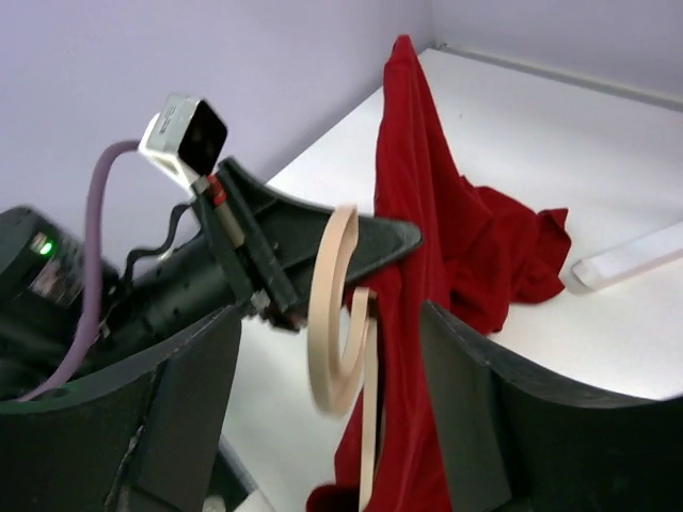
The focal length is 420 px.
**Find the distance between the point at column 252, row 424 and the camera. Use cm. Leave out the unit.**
47.0

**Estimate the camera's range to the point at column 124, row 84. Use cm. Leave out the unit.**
51.4

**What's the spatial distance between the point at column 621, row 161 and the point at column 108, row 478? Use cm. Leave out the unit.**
63.1

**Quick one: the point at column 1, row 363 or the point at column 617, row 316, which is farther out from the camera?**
point at column 617, row 316

